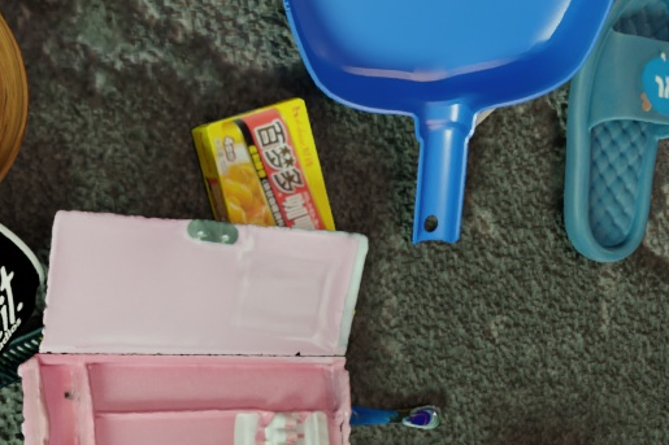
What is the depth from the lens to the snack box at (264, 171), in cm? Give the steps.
Edges: (277, 102), (310, 230)
Real size across the line of sight ≈ 8.8 cm
Size in pixels = sqrt((310 - 277)^2 + (230 - 102)^2) = 132 px
Focal length ≈ 1190 px
Depth = focal length * real size / size in pixels = 1190 * 8.8 / 132 = 79.3 cm
